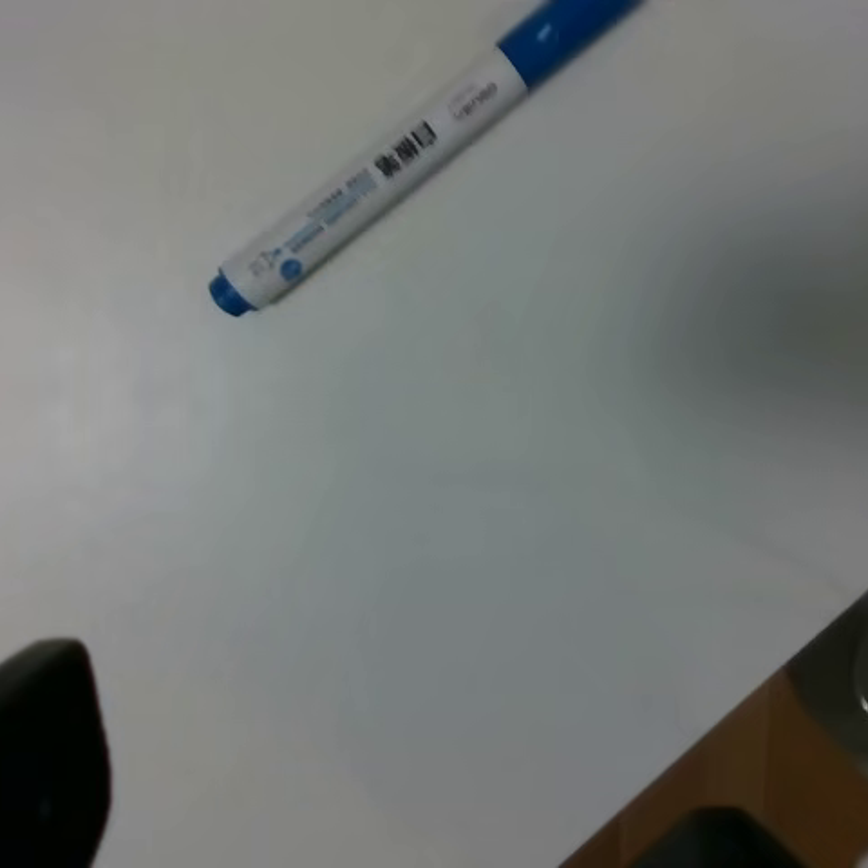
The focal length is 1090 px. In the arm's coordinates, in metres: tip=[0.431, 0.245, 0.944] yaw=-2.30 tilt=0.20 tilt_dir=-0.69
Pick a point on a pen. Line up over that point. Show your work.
Pen: pixel (402, 154)
Going straight down, the gripper lands at: (524, 399)
Error right in the picture ≈ -0.033 m
Error up in the picture ≈ 0.070 m
Picture right, in the arm's axes = (cos(yaw), sin(yaw)) = (cos(-2.30), sin(-2.30)) = (-0.666, -0.746)
Picture up, in the arm's axes = (-sin(yaw), cos(yaw)) = (0.746, -0.666)
Move = error right × picture right + error up × picture up = -0.033 × (-0.666, -0.746) + 0.070 × (0.746, -0.666) = (0.074, -0.022) m
Goal = tip + move = (0.431, 0.245) + (0.074, -0.022) = (0.505, 0.223) m
Length of the move = √(0.074² + (-0.022)²) = 0.077 m
Lined up to begin with (within 0.02 m)? 0.077 ≥ 0.02, so no
